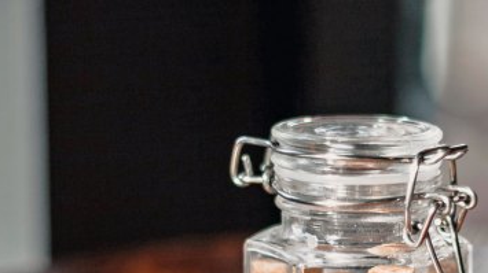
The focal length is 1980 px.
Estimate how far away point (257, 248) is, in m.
0.47
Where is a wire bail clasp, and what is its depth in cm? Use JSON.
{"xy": [441, 220], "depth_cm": 46.1}
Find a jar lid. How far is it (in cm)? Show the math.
Position in the image: (351, 158)
Endpoints: (271, 162), (440, 143)
Size in the image = sqrt((440 - 271)^2 + (162 - 143)^2) = 170 px
Real size ≈ 3.8 cm
Distance = focal length * real size / size in the image = 1980 * 3.8 / 170 = 44.3 cm
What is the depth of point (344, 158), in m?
0.44
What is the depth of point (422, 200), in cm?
45.4
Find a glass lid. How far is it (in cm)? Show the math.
Position in the image: (356, 135)
Endpoints: (271, 133), (441, 136)
Size in the image = sqrt((441 - 271)^2 + (136 - 133)^2) = 170 px
Real size ≈ 3.9 cm
Distance = focal length * real size / size in the image = 1980 * 3.9 / 170 = 45.4 cm
